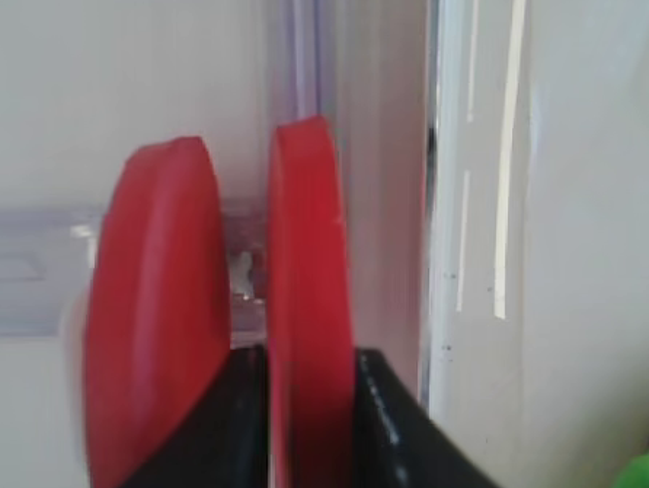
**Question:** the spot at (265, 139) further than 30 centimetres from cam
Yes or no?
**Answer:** no

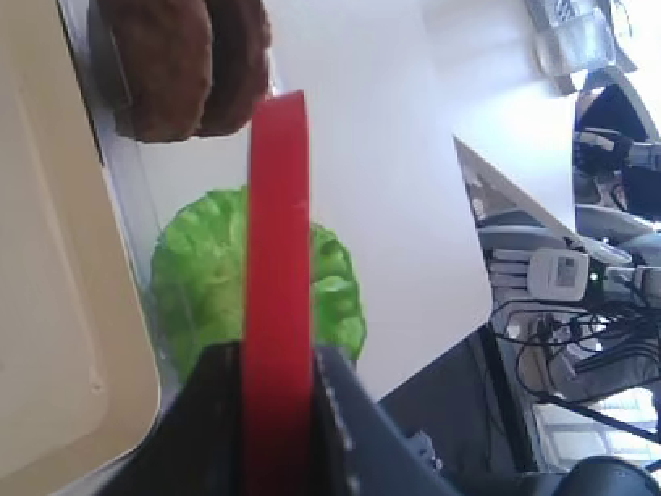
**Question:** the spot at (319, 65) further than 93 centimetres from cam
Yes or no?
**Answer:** no

